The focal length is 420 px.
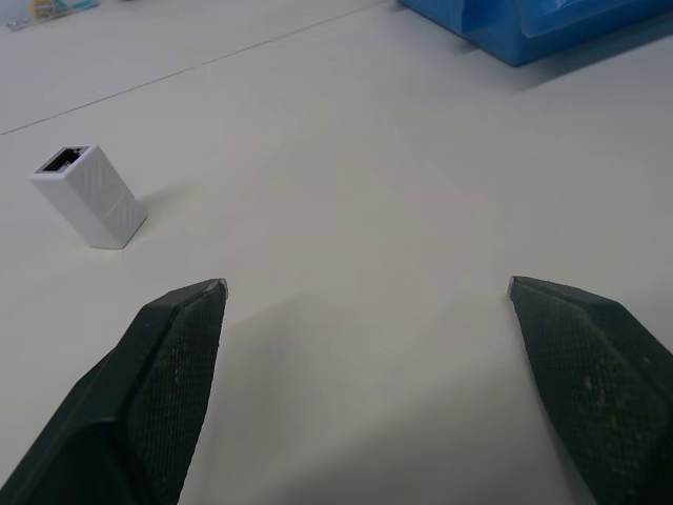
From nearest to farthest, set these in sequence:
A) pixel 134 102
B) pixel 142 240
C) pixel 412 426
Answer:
pixel 412 426
pixel 142 240
pixel 134 102

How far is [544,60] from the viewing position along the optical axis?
0.181m

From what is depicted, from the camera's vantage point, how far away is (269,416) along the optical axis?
3.70 inches

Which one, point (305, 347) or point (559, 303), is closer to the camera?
point (559, 303)

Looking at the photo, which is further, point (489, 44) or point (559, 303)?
point (489, 44)

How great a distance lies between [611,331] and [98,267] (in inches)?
6.02

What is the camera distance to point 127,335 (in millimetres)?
68

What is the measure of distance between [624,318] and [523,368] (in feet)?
0.089

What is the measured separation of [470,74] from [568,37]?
4.3cm

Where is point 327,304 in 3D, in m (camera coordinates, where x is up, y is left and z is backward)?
(-0.014, 0.002, -0.114)

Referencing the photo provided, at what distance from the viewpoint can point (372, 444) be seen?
8.8cm

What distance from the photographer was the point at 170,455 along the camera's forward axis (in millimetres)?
67

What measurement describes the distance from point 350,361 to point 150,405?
5.1 centimetres

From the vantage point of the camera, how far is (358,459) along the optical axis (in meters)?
0.087

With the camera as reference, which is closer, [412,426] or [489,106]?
[412,426]

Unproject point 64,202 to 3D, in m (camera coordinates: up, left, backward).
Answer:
(0.018, 0.093, -0.140)

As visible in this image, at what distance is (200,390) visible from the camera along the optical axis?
3.17 inches

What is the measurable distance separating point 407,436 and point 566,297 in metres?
0.043

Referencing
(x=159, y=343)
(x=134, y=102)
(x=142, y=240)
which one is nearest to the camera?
(x=159, y=343)

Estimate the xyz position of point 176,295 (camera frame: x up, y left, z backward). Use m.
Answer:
(-0.008, 0.033, -0.085)

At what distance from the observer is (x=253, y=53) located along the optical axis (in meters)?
0.262

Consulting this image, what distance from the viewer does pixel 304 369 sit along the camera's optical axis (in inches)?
3.99
